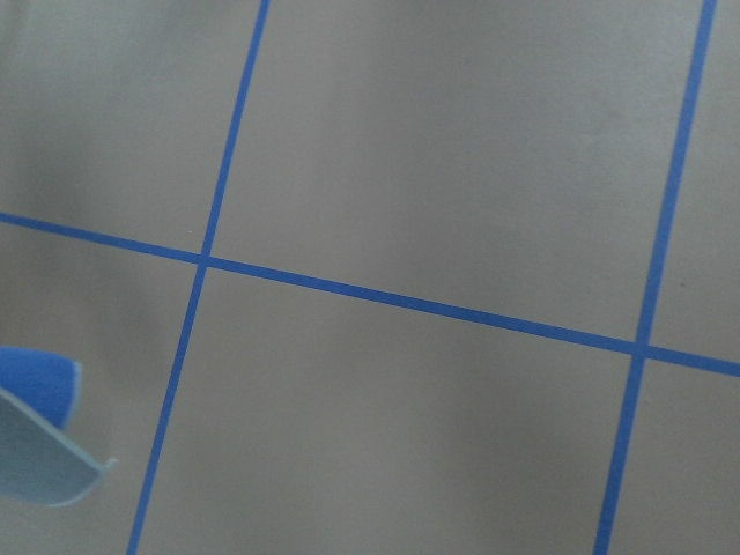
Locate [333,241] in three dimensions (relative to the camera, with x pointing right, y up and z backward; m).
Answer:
(-0.035, 0.032, -0.488)

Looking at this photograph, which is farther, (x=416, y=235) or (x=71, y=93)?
(x=71, y=93)

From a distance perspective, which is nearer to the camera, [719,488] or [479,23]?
[719,488]

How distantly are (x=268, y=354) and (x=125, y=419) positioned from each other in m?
0.160

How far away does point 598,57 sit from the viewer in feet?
1.484

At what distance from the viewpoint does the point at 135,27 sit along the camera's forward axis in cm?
57.2

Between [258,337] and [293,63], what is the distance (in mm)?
267

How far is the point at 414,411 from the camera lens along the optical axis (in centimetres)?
45.2

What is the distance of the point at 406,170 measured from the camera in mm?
480

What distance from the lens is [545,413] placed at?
0.427 metres

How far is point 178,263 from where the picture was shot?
52.4cm

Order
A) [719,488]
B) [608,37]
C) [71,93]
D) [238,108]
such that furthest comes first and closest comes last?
[71,93]
[238,108]
[608,37]
[719,488]

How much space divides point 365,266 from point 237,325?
0.134m

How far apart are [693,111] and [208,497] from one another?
0.530m

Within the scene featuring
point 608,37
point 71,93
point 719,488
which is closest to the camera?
point 719,488

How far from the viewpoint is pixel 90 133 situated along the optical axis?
1.865 feet

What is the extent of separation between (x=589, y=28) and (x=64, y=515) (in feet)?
2.173

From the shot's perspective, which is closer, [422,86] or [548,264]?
[548,264]

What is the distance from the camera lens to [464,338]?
450 millimetres

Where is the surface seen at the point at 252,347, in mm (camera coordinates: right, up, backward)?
(-110, -66, -494)

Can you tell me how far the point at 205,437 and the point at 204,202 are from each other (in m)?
0.224

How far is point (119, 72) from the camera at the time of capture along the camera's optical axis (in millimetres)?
569

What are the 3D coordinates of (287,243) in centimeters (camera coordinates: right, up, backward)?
(-7.9, 3.0, -49.9)
